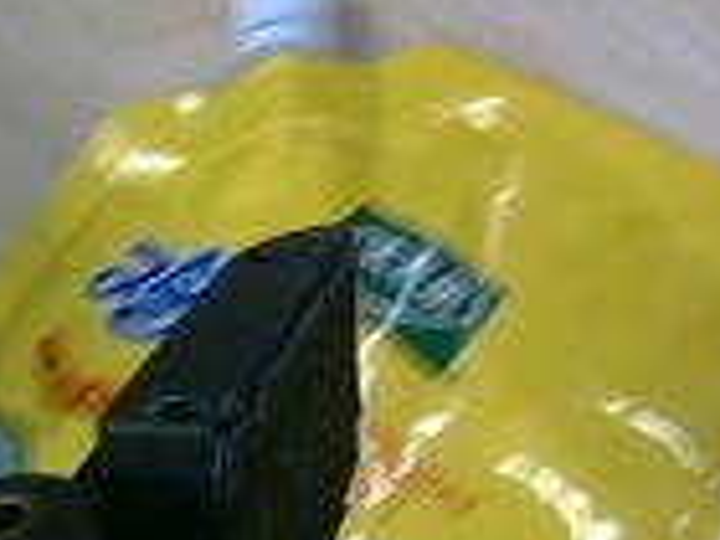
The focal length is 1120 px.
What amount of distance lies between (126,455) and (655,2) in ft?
0.548

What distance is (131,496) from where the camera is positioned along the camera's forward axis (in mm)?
72

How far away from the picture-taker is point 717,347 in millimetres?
168

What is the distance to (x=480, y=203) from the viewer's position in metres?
0.195

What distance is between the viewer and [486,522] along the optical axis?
6.84 inches

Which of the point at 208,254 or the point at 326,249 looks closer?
the point at 326,249

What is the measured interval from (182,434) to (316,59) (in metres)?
0.153

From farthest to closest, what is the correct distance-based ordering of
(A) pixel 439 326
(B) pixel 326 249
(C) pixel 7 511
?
(A) pixel 439 326 > (B) pixel 326 249 > (C) pixel 7 511

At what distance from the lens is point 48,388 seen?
0.207 m

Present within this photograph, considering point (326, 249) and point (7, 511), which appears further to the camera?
point (326, 249)

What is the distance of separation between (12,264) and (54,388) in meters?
0.032

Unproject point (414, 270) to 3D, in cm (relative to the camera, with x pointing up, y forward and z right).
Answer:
(0.0, 19.3, 1.0)

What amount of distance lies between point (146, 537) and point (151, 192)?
0.151m

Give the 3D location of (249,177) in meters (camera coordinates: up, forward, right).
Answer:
(0.017, 0.209, -0.019)

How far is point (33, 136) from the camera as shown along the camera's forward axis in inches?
10.09

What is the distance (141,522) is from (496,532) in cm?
10.9

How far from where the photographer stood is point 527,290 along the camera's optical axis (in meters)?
0.186

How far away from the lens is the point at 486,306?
0.188m

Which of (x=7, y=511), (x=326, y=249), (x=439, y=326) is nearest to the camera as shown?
(x=7, y=511)

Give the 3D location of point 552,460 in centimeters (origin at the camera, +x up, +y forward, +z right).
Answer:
(-3.0, 17.4, 3.1)

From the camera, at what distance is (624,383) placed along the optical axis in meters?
0.172
